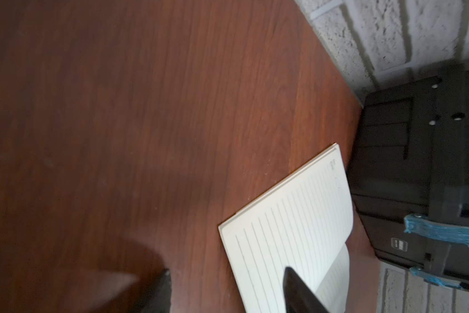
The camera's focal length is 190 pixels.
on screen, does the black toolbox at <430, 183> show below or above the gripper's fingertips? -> above
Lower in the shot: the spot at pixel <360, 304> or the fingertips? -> the spot at pixel <360, 304>
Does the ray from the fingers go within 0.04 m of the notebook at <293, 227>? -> no
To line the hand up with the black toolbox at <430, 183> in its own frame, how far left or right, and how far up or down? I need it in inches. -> 9.0 in right, then 0.9 in down
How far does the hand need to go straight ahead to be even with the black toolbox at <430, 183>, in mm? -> around 121 mm
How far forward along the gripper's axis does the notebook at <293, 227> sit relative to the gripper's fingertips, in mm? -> around 75 mm
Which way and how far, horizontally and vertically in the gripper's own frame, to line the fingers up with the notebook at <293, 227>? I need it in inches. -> 2.4 in right, then 1.6 in down
